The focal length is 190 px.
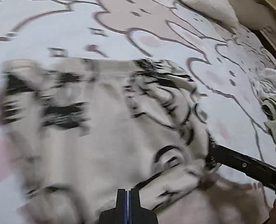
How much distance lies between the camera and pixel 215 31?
2.081 ft

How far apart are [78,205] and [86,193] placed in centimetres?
1.2

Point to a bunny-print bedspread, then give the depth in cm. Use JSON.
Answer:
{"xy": [98, 14], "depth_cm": 33.1}

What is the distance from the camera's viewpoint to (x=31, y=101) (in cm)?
14.3

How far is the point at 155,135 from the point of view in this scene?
191mm

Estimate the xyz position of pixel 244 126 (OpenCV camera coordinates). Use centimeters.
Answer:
(22.0, 2.1, 34.4)

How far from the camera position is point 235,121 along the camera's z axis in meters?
0.34

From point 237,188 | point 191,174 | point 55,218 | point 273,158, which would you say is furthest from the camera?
point 273,158

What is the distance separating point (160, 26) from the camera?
0.41 meters

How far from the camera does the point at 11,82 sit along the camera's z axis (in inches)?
5.50

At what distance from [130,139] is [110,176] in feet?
0.13

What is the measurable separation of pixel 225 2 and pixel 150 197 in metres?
0.92

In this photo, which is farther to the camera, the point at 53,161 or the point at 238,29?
the point at 238,29

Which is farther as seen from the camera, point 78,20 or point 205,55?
point 205,55

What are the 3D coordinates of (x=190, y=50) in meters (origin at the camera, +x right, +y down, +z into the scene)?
(0.122, -0.147, 0.412)

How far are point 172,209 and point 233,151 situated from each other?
0.09m

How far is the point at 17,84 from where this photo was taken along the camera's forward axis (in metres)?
0.14

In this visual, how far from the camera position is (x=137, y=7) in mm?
429
